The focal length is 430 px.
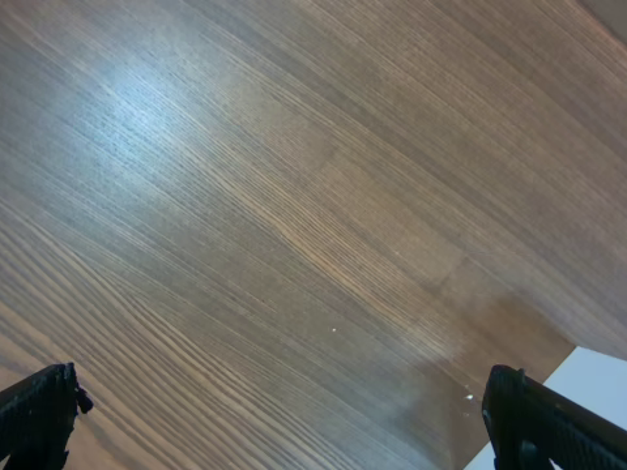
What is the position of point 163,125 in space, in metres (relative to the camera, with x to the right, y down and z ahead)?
(-0.135, -0.098, 0.372)

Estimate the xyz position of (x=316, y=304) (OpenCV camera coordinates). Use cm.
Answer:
(0.2, 6.5, 39.9)

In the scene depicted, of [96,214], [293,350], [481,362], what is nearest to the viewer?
[96,214]

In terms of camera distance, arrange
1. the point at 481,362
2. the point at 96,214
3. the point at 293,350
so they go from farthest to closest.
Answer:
the point at 481,362, the point at 293,350, the point at 96,214

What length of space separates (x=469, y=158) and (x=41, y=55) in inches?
16.05

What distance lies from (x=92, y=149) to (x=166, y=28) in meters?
0.129

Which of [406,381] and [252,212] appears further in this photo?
[406,381]

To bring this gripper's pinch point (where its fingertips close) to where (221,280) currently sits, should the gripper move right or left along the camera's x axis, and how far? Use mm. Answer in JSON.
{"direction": "left", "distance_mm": 76}

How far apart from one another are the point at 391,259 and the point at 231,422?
213mm

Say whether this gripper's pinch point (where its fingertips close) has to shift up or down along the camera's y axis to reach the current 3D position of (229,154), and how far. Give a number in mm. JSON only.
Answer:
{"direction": "up", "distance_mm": 107}

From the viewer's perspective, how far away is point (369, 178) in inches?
16.13

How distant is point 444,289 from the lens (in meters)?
0.424

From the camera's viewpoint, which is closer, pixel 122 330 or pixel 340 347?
pixel 122 330

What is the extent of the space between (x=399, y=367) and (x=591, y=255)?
0.234 meters

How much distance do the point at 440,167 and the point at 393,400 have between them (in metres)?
0.230

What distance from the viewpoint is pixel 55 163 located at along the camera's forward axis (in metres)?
0.353

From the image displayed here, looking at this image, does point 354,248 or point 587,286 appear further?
point 587,286

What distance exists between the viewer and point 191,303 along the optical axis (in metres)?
0.376

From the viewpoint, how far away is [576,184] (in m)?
0.454

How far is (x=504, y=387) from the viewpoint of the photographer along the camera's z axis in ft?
0.295

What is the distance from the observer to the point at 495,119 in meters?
0.436

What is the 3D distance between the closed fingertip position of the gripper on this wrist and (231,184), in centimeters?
30.7

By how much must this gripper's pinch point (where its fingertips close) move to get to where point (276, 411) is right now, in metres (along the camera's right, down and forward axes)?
(-0.027, 0.130, 0.296)

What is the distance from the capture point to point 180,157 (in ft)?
1.230

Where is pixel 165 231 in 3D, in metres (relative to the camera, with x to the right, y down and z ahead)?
(-0.133, -0.003, 0.372)

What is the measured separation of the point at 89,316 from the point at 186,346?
8.9 centimetres

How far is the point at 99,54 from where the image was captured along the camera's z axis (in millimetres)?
362
